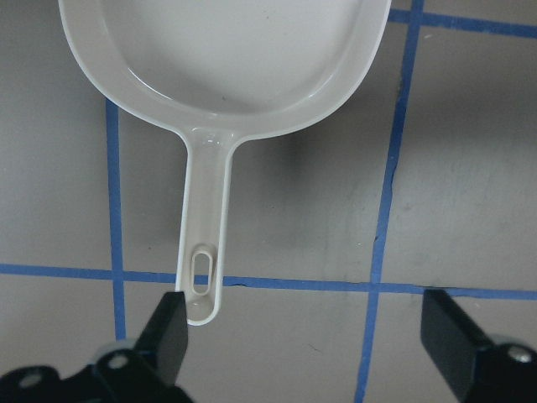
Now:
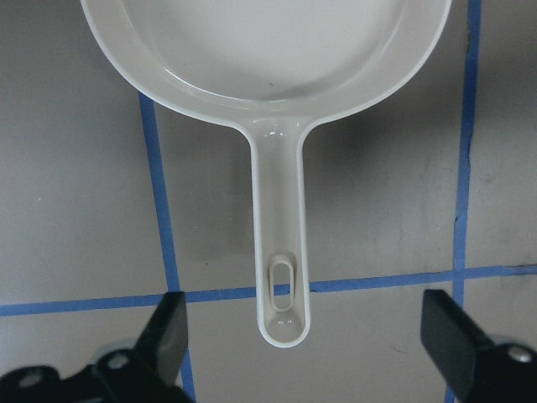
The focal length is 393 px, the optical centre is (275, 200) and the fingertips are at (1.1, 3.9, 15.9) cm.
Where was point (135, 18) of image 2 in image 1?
[111, 25]
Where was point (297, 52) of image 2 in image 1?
[248, 74]
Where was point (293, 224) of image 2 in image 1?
[217, 222]
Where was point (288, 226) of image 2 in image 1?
[212, 222]
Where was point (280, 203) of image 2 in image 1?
[208, 202]
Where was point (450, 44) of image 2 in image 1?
[384, 87]
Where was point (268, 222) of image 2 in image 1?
[196, 217]
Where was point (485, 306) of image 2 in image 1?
[396, 318]
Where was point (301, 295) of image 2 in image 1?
[215, 282]
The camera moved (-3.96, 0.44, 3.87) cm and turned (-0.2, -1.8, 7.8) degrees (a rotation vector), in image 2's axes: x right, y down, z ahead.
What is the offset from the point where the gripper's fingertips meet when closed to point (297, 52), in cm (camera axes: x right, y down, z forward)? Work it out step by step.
Same point in image 1: (248, 74)
Lens distortion: small
With the camera's turn undone = (248, 74) rotated by (0.2, 1.8, -7.8) degrees = (243, 77)
Parallax in x = 243 - 297 = -54 px
Pixels from centre = 243 - 275 = -32 px
Depth = (focal length × move right - pixels from centre × move ahead) / parallax = (393 × (-3.96) - (-32) × 3.87) / (-54) = (-1556.28 - (-123.84)) / (-54) = -1432.44 / (-54) = 26.5 cm
Right of the camera = (x - centre x) × depth / focal length = (297 - 275) × 26.5 / 393 = 1.5 cm
Down from the camera = (y - centre y) × depth / focal length = (52 - 200) × 26.5 / 393 = -10.0 cm
From the fingertips = (right, down, depth) - fingertips = (1.5, -10.0, 26.5) - (1.1, 3.9, 15.9) = (0.4, -13.9, 10.6) cm
Between the fingers? no
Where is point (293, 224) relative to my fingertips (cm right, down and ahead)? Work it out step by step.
Same point in image 1: (217, 222)
Lens distortion: small
With the camera's turn undone = (217, 222) rotated by (0.2, 1.8, -7.8) degrees = (233, 227)
Parallax in x = 233 - 293 = -60 px
Pixels from centre = 233 - 275 = -42 px
Depth = (focal length × move right - pixels from centre × move ahead) / parallax = (393 × (-3.96) - (-42) × 3.87) / (-60) = (-1556.28 - (-162.54)) / (-60) = -1393.74 / (-60) = 23.2 cm
Right of the camera = (x - centre x) × depth / focal length = (293 - 275) × 23.2 / 393 = 1.1 cm
Down from the camera = (y - centre y) × depth / focal length = (224 - 200) × 23.2 / 393 = 1.4 cm
From the fingertips = (right, down, depth) - fingertips = (1.1, 1.4, 23.2) - (1.1, 3.9, 15.9) = (0.0, -2.5, 7.3) cm
Between the fingers? no
